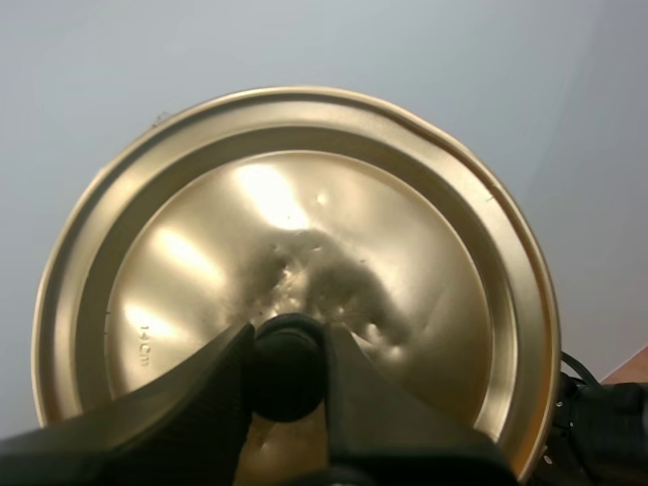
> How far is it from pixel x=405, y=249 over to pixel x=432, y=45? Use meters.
Roughly 0.354 m
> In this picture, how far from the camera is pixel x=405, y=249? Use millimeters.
Roughly 141 mm
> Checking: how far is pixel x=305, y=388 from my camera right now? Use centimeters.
Roughly 10.9 cm
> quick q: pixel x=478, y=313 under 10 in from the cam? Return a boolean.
True
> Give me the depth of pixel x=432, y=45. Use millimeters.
Roughly 414 mm
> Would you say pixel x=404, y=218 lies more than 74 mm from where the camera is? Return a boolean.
True
